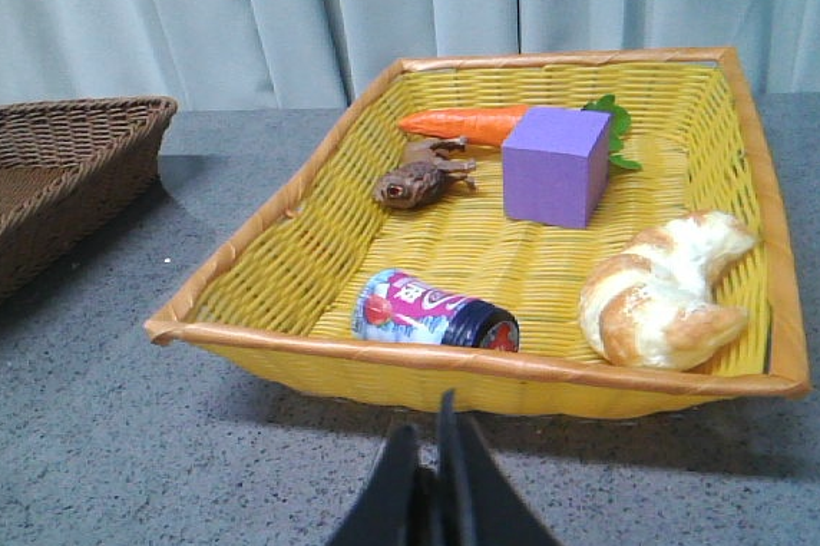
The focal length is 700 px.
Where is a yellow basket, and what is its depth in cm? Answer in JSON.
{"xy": [268, 305], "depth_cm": 40.6}
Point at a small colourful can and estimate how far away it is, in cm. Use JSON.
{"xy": [399, 310], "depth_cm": 35.6}
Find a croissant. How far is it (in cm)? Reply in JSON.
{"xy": [650, 313], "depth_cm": 32.2}
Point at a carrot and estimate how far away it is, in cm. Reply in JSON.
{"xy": [485, 126], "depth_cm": 56.3}
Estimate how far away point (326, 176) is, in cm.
50.4
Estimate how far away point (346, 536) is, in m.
0.080
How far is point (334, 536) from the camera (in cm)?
8.0
